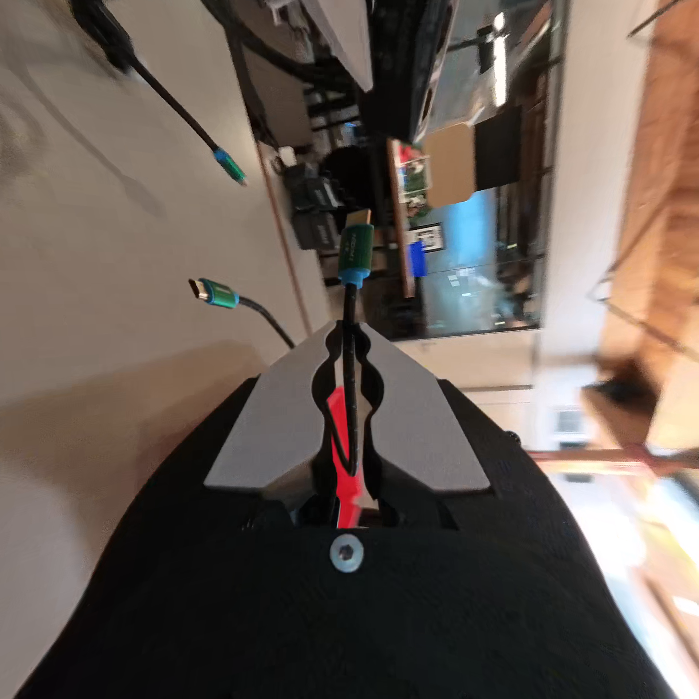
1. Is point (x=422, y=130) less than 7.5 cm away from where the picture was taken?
no
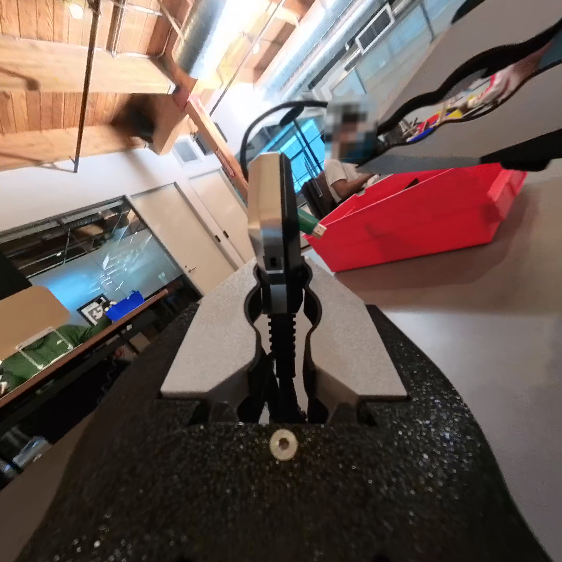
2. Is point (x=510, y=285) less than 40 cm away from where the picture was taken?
yes
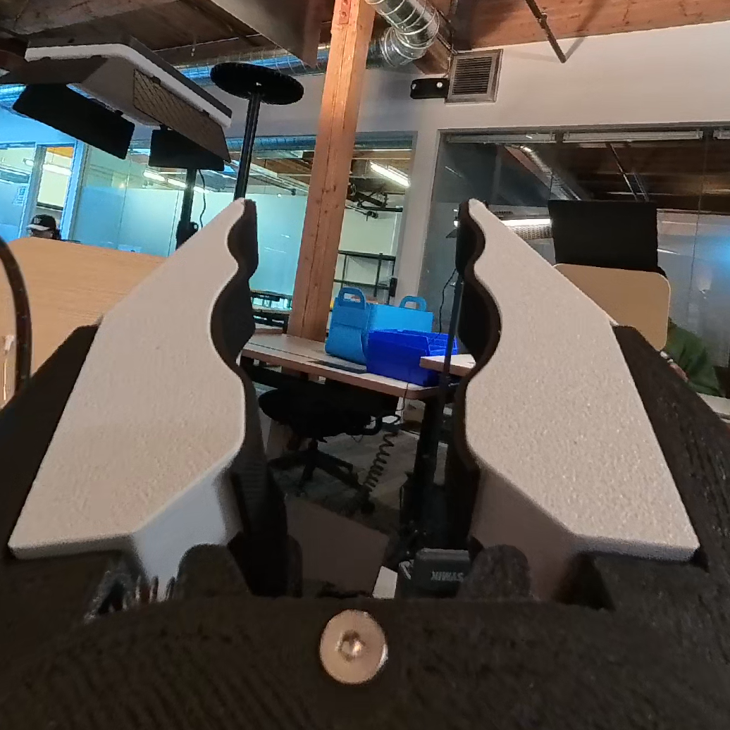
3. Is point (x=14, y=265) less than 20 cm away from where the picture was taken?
no
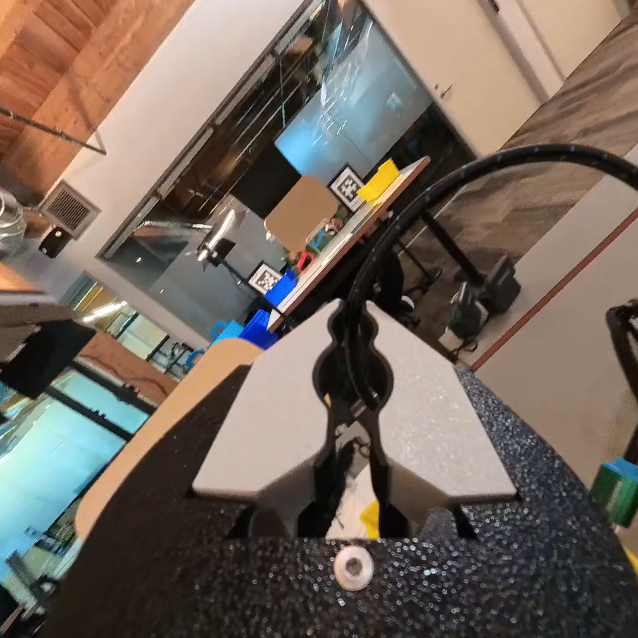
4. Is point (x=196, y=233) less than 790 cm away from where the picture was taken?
yes
